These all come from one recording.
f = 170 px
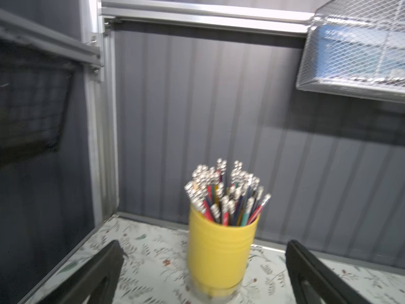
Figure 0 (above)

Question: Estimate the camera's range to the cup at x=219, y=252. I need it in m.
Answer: The z-distance from the camera to the cup at x=219, y=252 is 0.245 metres.

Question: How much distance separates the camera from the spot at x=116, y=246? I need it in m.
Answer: Seen from the camera, the spot at x=116, y=246 lies at a depth of 0.089 metres.

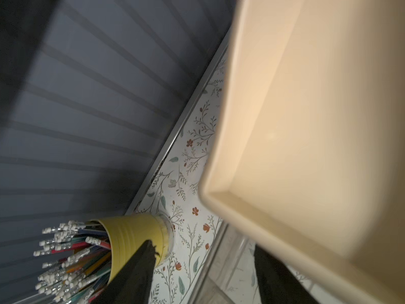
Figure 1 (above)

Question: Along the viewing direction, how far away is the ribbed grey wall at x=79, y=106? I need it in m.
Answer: The estimated depth of the ribbed grey wall at x=79, y=106 from the camera is 0.276 metres.

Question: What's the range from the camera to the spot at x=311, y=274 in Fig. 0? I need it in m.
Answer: The spot at x=311, y=274 in Fig. 0 is at a depth of 0.073 metres.

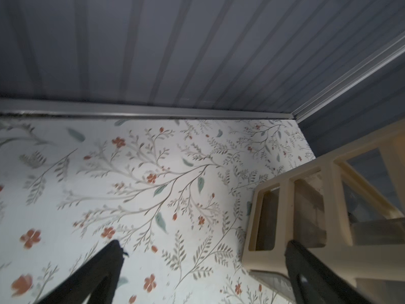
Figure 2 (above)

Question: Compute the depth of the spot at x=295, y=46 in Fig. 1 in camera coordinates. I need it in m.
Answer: The picture puts the spot at x=295, y=46 in Fig. 1 at a depth of 0.081 metres.

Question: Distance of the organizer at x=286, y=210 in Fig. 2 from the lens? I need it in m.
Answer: The organizer at x=286, y=210 in Fig. 2 has a depth from the camera of 0.265 metres.

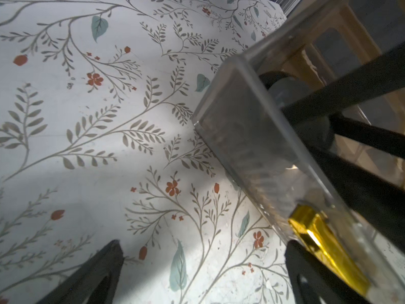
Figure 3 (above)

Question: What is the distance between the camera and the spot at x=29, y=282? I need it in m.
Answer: The distance from the camera to the spot at x=29, y=282 is 0.096 metres.

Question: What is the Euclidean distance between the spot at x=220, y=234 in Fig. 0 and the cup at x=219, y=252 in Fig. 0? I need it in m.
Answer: The estimated distance from the cup at x=219, y=252 in Fig. 0 to the spot at x=220, y=234 in Fig. 0 is 0.030 metres.

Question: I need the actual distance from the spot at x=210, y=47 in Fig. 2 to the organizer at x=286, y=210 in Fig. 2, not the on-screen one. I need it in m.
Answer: distance from the spot at x=210, y=47 in Fig. 2 to the organizer at x=286, y=210 in Fig. 2 is roughly 0.270 metres

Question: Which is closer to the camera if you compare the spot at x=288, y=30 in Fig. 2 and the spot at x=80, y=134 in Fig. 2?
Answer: Looking at the spot at x=288, y=30 in Fig. 2 and the spot at x=80, y=134 in Fig. 2, the camera sits closer to the spot at x=80, y=134 in Fig. 2.

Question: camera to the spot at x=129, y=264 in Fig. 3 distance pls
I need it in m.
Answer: The picture puts the spot at x=129, y=264 in Fig. 3 at a depth of 0.120 metres.

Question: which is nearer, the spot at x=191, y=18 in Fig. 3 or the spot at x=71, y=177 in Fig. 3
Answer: In the comparison between the spot at x=191, y=18 in Fig. 3 and the spot at x=71, y=177 in Fig. 3, the closer to the camera is the spot at x=71, y=177 in Fig. 3.

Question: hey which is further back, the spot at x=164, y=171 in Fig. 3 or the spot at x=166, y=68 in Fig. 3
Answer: Out of the spot at x=164, y=171 in Fig. 3 and the spot at x=166, y=68 in Fig. 3, the one further from the camera is the spot at x=166, y=68 in Fig. 3.

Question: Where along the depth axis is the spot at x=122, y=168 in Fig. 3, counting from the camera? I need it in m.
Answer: The z-distance from the camera to the spot at x=122, y=168 in Fig. 3 is 0.139 metres.

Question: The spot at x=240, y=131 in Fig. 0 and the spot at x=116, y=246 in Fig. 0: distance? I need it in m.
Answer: In the real scene, the spot at x=240, y=131 in Fig. 0 and the spot at x=116, y=246 in Fig. 0 are separated by 0.338 metres, point to point.

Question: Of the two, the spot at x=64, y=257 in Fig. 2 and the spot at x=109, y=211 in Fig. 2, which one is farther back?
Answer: Between the spot at x=64, y=257 in Fig. 2 and the spot at x=109, y=211 in Fig. 2, the greater distance from the camera belongs to the spot at x=109, y=211 in Fig. 2.

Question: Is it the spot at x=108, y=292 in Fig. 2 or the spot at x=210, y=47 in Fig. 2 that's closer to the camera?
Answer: The spot at x=108, y=292 in Fig. 2 and the spot at x=210, y=47 in Fig. 2 differ in depth, and the closer of them is the spot at x=108, y=292 in Fig. 2.

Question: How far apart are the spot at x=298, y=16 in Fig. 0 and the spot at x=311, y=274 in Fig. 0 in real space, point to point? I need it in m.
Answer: distance from the spot at x=298, y=16 in Fig. 0 to the spot at x=311, y=274 in Fig. 0 is roughly 0.380 metres

